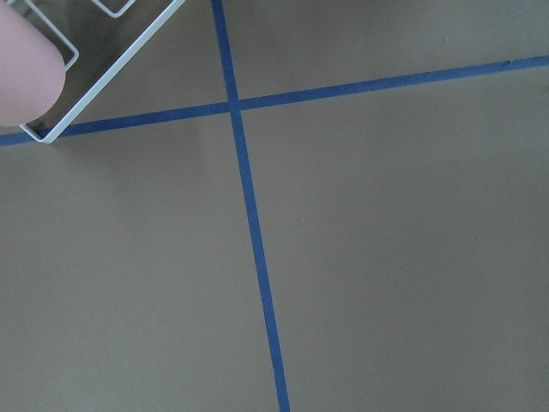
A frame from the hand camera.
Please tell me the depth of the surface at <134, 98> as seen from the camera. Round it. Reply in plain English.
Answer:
From where the picture was taken, the surface at <134, 98> is about 0.36 m away.
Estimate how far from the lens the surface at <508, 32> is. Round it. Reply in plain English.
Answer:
Along the camera's viewing axis, the surface at <508, 32> is 0.38 m out.
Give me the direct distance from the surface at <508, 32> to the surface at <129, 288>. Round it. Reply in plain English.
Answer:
The direct distance between the surface at <508, 32> and the surface at <129, 288> works out to 0.43 m.
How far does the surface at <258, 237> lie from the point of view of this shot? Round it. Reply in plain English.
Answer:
The estimated depth of the surface at <258, 237> from the camera is 0.38 m.
